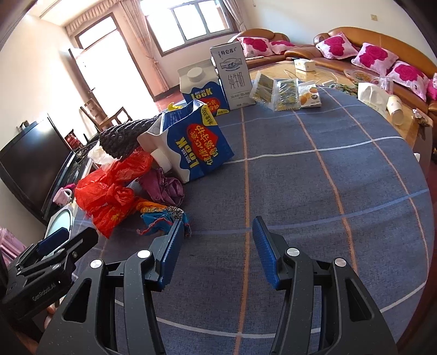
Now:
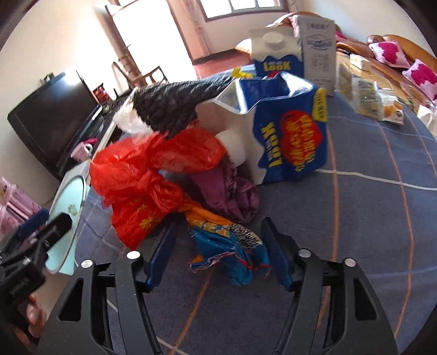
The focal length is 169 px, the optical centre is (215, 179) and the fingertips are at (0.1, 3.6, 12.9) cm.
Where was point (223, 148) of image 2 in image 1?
[152, 159]
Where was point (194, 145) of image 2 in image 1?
[137, 161]
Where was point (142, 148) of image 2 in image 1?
[108, 171]
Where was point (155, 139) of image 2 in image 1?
[116, 164]
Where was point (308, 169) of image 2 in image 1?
[217, 161]
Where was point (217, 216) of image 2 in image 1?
[158, 204]
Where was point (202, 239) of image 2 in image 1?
[147, 216]
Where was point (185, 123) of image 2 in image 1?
[131, 150]
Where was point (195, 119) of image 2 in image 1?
[138, 146]
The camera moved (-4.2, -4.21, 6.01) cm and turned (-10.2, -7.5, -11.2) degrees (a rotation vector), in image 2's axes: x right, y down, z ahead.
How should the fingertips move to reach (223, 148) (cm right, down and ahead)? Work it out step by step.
In image 1: (152, 159)
Lens distortion: too large to triangulate
Depth: about 11.5 cm
Right of the camera = (x - centre x) * depth / focal length = (223 - 215) * 11.5 / 169 = 0.5 cm
Down from the camera = (y - centre y) * depth / focal length = (148 - 179) * 11.5 / 169 = -2.1 cm
From the fingertips = (right, down, depth) - fingertips = (0.5, -2.1, 11.5) - (0.1, 3.6, 12.9) = (0.4, -5.7, -1.4) cm
Between the fingers? no
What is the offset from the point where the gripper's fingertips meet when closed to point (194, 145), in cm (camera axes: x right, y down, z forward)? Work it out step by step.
In image 1: (137, 161)
Lens distortion: too large to triangulate
Depth: about 11.9 cm
Right of the camera = (x - centre x) * depth / focal length = (194 - 215) * 11.9 / 169 = -1.5 cm
Down from the camera = (y - centre y) * depth / focal length = (145 - 179) * 11.9 / 169 = -2.4 cm
From the fingertips = (right, down, depth) - fingertips = (-1.5, -2.4, 11.9) - (0.1, 3.6, 12.9) = (-1.6, -6.0, -1.0) cm
Between the fingers? no
